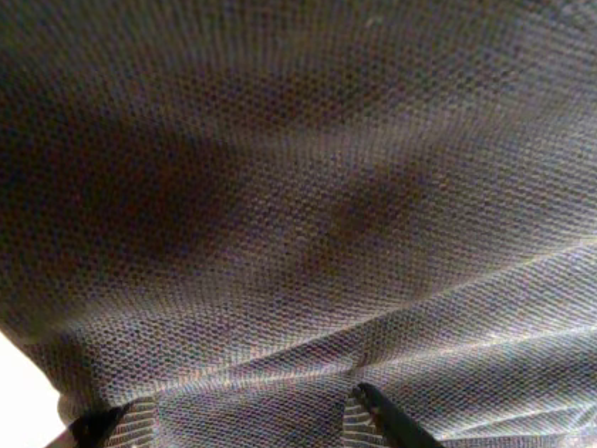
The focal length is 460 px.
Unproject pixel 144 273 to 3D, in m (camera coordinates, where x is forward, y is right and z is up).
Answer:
(0.061, -0.021, -0.007)

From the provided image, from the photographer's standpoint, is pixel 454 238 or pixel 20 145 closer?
pixel 20 145

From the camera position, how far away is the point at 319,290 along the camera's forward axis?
0.07 metres

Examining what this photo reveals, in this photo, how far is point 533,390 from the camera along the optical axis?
0.11m

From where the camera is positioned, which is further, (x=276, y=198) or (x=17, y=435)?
(x=17, y=435)

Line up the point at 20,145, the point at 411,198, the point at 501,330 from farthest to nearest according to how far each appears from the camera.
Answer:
the point at 501,330
the point at 411,198
the point at 20,145

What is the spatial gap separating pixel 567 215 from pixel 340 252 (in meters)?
0.04

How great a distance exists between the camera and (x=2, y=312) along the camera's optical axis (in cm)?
5.8

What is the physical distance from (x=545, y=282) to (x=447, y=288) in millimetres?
22

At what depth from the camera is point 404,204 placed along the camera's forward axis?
69 mm

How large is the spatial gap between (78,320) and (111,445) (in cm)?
2.1

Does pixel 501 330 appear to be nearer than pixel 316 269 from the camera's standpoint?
No

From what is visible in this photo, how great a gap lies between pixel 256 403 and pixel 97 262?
0.175 feet

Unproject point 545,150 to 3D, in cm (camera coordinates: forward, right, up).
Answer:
(6.8, 3.4, 1.0)

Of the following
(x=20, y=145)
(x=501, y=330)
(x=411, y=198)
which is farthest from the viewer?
(x=501, y=330)

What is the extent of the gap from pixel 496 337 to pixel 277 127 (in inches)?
2.60

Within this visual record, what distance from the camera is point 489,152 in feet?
0.22

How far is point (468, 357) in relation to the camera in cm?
10.3

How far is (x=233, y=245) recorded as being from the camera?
64 mm

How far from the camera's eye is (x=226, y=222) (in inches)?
2.45

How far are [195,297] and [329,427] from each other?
53 millimetres

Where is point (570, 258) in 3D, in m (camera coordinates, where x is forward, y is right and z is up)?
(0.087, 0.048, -0.006)

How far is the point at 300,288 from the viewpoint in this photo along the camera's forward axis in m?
0.07
